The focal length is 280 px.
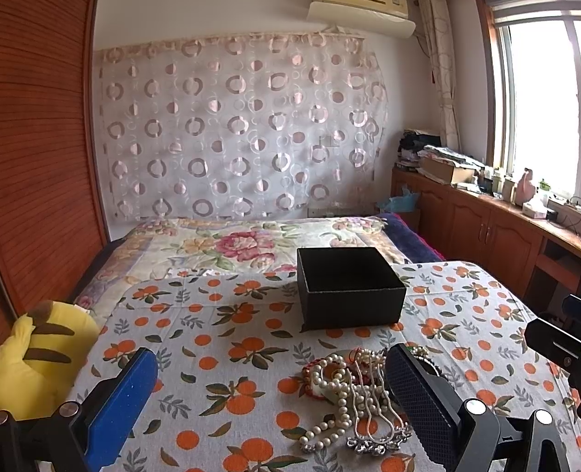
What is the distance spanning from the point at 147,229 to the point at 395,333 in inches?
53.44

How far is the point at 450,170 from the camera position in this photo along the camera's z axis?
167.8 centimetres

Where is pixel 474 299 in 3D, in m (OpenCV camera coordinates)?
(0.319, 0.098, 0.407)

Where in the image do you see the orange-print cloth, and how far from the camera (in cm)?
(226, 416), 22.2 cm

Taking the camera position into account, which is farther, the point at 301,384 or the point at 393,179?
the point at 393,179

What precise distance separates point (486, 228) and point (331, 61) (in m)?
1.67

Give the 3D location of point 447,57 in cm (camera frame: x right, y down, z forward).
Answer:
(129.2, -150.2, 172.4)

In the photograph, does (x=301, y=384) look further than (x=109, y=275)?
No

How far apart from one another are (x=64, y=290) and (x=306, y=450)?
1.05 metres

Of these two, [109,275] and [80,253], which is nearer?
[109,275]

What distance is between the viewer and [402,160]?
2296 mm

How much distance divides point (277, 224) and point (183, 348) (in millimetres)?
1213

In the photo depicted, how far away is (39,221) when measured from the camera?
0.68 metres

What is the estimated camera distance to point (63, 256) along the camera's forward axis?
819mm

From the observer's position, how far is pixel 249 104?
1998 mm

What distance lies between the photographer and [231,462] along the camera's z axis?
0.578ft

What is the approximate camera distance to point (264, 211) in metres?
2.32

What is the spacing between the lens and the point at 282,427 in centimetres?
21.4
